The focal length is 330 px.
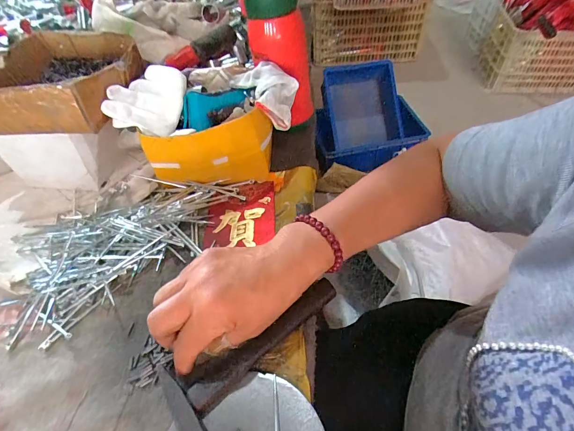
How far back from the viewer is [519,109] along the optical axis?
1758 mm

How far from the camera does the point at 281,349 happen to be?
30.2cm

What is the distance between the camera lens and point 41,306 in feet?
1.163

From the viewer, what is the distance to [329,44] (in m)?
1.975

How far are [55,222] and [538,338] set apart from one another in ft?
1.734

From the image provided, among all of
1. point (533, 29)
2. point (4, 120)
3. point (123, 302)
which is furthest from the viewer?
point (533, 29)

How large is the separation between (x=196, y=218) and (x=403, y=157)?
252mm

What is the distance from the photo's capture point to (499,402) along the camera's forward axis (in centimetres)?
23.7

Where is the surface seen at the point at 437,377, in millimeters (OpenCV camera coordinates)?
(166, 179, 361)

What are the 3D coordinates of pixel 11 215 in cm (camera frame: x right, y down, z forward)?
(-38.5, 0.1, 46.4)

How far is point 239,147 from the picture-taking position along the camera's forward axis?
1.367 feet

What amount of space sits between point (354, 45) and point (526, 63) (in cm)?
89.1

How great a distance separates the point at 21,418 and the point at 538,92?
2.214 m

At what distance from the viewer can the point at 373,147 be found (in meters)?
1.240

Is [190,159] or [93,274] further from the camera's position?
[190,159]

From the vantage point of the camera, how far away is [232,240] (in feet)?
1.287

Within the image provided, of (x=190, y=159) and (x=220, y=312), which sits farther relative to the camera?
(x=190, y=159)

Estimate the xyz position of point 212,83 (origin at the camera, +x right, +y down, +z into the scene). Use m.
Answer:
(-0.106, -0.186, 0.478)

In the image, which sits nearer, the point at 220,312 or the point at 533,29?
the point at 220,312

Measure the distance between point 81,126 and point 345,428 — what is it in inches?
19.79

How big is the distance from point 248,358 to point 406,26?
2153mm

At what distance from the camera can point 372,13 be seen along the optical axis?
6.044 feet

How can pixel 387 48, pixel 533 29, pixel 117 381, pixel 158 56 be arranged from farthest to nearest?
pixel 387 48 > pixel 533 29 > pixel 158 56 > pixel 117 381
